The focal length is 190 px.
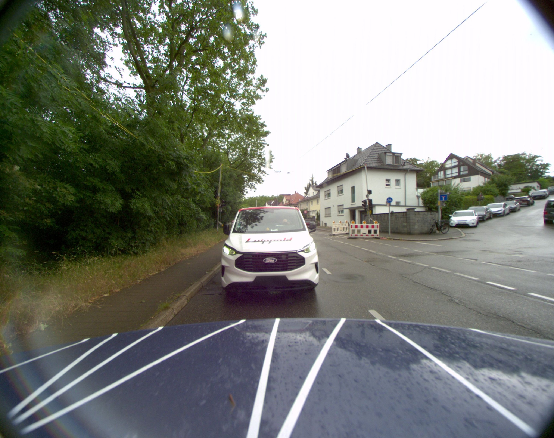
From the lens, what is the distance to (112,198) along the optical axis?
17.4 ft

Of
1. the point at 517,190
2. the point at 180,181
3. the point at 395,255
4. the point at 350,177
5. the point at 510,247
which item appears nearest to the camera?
the point at 180,181

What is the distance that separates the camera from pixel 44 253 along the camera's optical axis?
6.14m

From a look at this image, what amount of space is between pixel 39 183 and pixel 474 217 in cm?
2623

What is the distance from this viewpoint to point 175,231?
9767mm

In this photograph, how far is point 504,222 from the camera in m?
18.9

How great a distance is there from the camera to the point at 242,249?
12.0 ft

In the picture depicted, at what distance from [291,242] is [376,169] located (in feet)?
78.8

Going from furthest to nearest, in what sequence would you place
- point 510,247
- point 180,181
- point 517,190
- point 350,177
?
point 517,190, point 350,177, point 510,247, point 180,181

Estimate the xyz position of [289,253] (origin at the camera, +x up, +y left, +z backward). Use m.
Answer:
(-0.58, -0.20, -3.49)

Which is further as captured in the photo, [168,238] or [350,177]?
[350,177]

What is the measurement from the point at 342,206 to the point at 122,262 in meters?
26.9

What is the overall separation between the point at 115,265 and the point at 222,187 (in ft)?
37.9

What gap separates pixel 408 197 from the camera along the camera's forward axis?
25065mm

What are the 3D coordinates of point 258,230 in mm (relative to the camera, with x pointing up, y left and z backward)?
(-263, 572, -5602)

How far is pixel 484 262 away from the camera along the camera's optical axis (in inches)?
262

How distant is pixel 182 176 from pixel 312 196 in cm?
4989

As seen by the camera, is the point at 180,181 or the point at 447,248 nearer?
the point at 180,181

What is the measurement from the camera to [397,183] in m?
25.0

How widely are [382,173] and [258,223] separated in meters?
23.9

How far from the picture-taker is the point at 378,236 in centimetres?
1425

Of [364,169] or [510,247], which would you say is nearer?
[510,247]

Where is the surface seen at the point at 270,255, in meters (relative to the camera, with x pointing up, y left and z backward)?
(-0.60, 0.14, -3.45)
